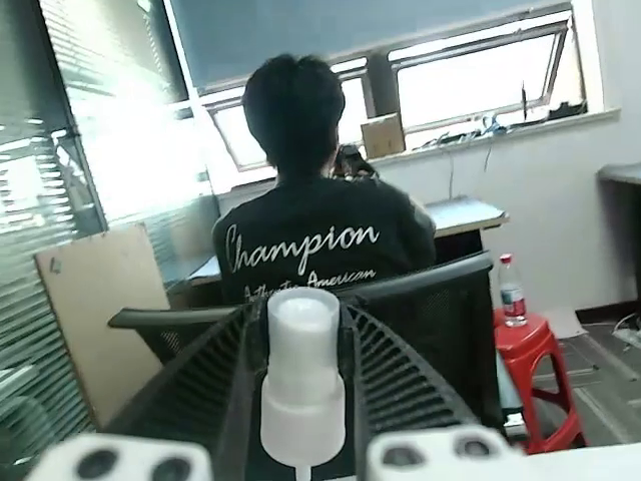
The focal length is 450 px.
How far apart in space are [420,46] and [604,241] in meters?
1.245

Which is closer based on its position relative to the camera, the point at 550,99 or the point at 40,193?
the point at 40,193

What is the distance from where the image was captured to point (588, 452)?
0.421 metres

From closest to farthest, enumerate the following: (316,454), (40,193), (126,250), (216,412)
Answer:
(216,412) < (316,454) < (40,193) < (126,250)

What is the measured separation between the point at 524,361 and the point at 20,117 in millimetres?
1517

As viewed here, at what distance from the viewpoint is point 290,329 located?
12.4cm

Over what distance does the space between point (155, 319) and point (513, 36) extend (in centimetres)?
212.2

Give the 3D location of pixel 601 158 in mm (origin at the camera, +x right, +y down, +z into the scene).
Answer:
(1227, -371, 2046)

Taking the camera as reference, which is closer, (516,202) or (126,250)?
(126,250)

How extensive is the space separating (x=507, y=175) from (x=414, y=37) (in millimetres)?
756

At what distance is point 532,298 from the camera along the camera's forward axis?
2.178 meters

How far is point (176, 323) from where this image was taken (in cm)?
54.7

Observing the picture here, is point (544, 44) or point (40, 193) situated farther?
point (544, 44)

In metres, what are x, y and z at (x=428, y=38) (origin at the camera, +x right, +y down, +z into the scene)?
(0.445, -0.916, 2.050)

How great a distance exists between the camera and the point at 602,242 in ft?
6.917

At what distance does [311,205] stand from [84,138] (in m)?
0.883

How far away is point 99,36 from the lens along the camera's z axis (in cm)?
153.4

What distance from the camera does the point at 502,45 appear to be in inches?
83.19

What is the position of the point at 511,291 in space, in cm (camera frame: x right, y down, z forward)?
(54.5, 15.0, 135.9)

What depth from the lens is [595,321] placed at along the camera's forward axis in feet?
7.210

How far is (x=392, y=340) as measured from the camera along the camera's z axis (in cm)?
11.0

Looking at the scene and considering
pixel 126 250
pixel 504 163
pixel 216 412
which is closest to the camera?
pixel 216 412

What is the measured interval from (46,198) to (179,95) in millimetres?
1101
